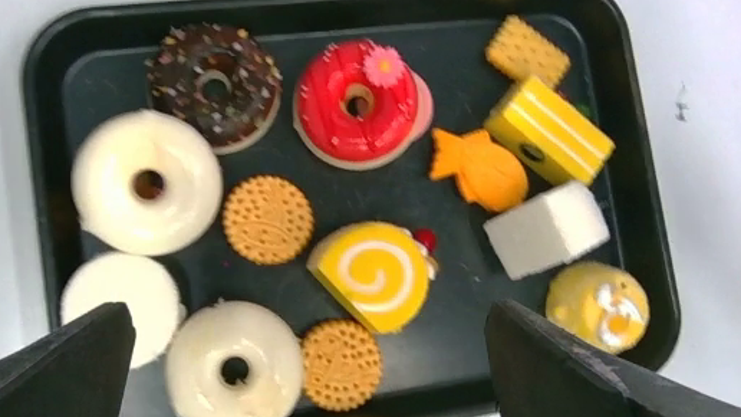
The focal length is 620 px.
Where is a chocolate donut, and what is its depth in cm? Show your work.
Position in the image: (214, 75)
Endpoints: (162, 42), (271, 121)
Span in the image = √((271 - 162)² + (121 - 42)²) = 135 px
True span ≈ 6.8 cm
Depth = focal length × true span / span in the image = 620 × 6.8 / 135 = 31.2 cm
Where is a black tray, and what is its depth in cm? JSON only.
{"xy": [434, 19], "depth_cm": 37.0}
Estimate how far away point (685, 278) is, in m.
0.387
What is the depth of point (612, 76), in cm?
37.3
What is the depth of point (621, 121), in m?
0.372
